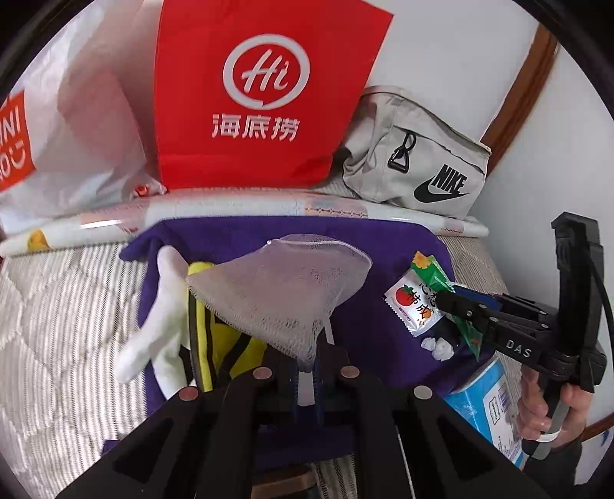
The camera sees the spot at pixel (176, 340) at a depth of 124 mm.
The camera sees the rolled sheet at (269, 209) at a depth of 230 mm.
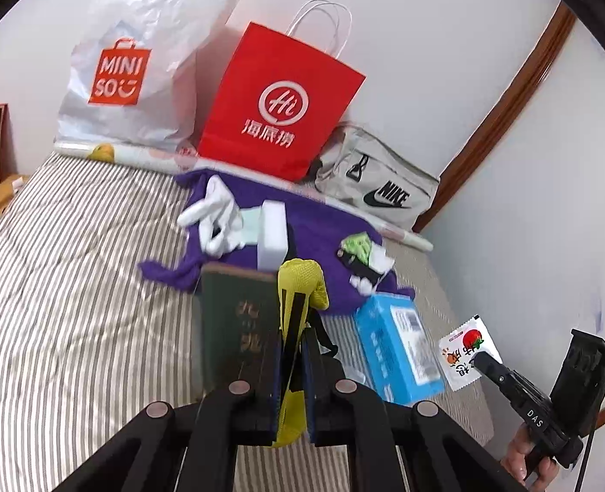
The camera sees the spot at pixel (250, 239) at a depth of 364 mm.
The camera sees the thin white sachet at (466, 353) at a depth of 222 mm.
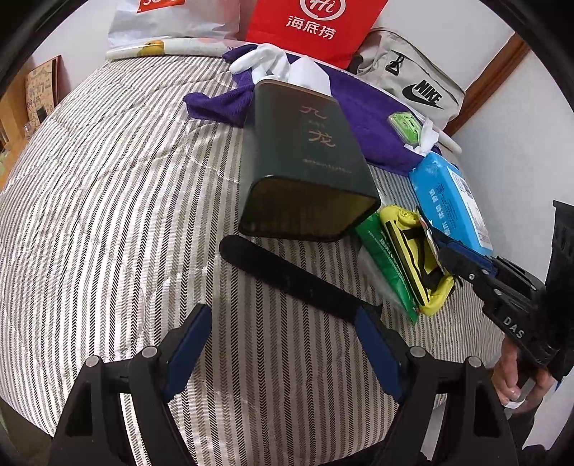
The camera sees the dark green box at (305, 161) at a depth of 109 mm.
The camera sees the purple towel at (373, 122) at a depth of 297 mm.
